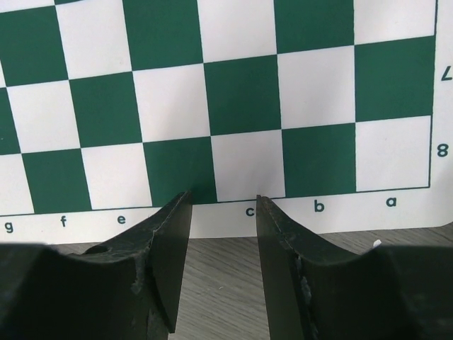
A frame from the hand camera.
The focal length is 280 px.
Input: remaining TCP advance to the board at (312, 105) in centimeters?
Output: 3 cm
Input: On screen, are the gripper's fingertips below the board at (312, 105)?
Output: yes
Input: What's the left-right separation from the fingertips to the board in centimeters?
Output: right: 5 cm
